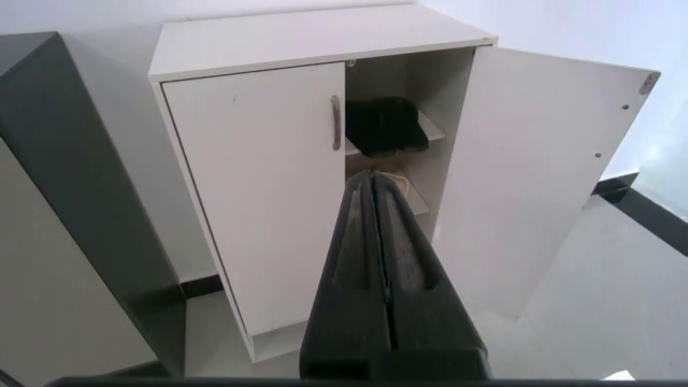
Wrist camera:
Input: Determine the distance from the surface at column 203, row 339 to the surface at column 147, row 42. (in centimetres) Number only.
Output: 73.8
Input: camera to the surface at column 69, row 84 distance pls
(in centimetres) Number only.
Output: 58.5
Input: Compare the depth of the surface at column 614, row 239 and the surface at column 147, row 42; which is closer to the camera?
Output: surface at column 147, row 42
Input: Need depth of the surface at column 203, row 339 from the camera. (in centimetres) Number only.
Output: 95.3
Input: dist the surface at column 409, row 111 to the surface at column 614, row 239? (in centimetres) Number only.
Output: 99.6
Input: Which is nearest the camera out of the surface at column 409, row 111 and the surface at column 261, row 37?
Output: surface at column 261, row 37
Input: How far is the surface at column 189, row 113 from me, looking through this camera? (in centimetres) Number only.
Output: 47.5
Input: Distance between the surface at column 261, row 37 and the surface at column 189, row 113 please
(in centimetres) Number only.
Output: 17.9
